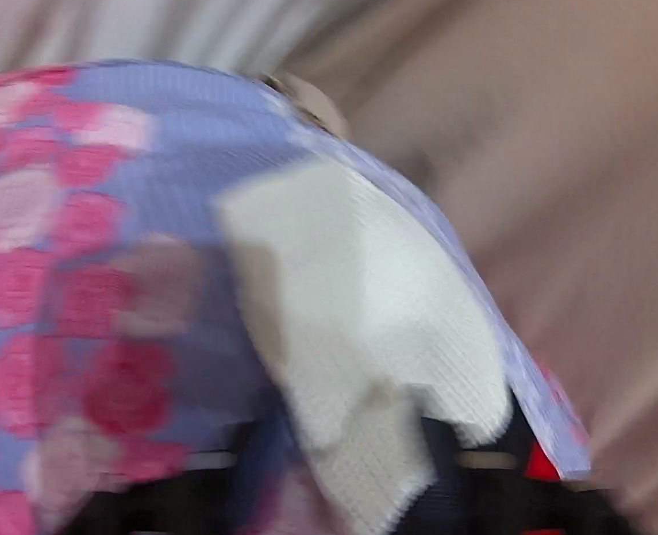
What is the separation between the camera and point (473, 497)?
0.068 meters

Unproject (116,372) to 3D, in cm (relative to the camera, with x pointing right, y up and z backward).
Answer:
(-6.6, -3.0, -9.1)

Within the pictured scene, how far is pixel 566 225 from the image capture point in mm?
220

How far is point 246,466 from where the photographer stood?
0.255 feet

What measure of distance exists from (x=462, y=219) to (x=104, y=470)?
0.882 feet

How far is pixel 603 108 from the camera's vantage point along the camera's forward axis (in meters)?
0.174

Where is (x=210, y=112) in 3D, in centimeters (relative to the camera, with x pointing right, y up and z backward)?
(-6.1, 8.1, -16.5)

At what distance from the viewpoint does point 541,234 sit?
0.235 metres

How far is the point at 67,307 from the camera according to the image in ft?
0.296

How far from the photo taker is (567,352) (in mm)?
247

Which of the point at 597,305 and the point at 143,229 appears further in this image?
the point at 597,305

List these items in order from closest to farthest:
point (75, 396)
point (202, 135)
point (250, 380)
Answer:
point (75, 396) < point (250, 380) < point (202, 135)

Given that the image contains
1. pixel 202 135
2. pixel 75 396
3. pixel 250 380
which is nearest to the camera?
pixel 75 396

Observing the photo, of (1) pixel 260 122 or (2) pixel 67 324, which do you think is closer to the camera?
(2) pixel 67 324

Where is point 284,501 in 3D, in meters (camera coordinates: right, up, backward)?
(-0.014, -0.068, -0.087)

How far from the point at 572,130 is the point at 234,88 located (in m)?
0.225

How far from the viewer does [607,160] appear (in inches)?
7.31

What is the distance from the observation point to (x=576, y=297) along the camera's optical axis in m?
0.232

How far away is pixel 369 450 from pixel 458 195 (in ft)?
0.708

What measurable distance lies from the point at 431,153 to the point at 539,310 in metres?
0.153

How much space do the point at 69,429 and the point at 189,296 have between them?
0.201ft
